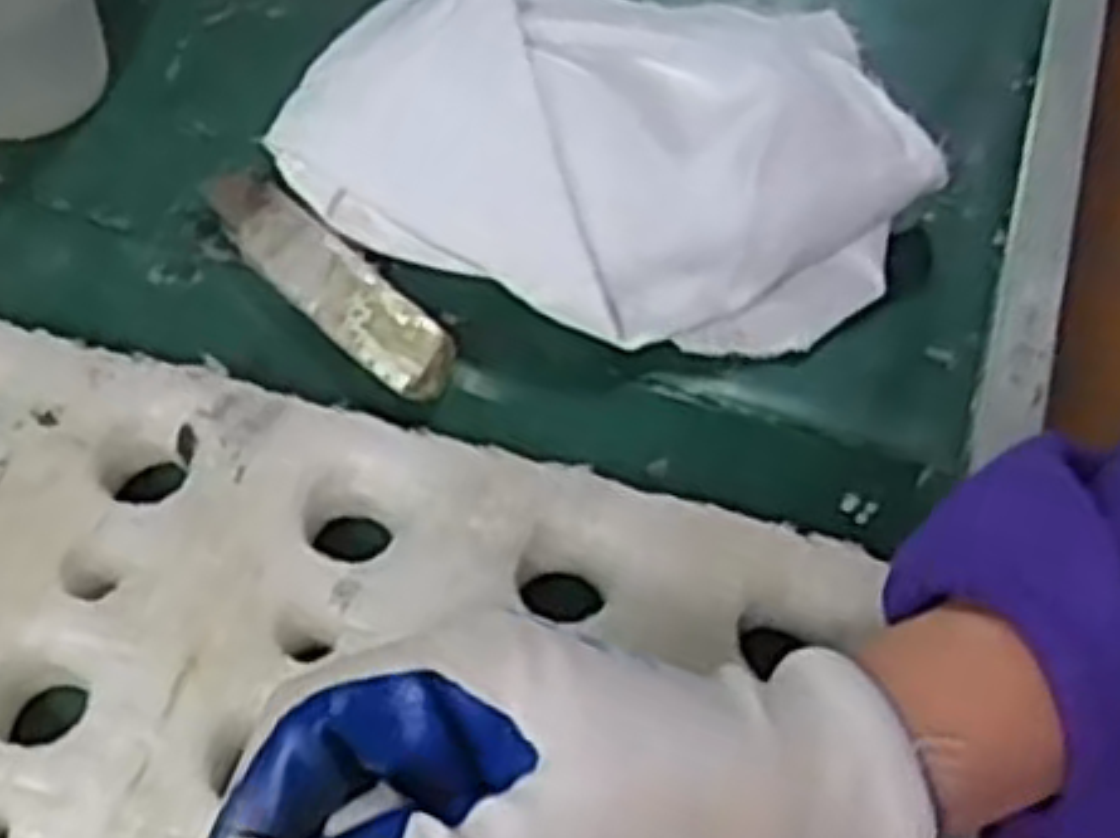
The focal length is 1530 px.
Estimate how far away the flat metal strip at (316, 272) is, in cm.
50.0
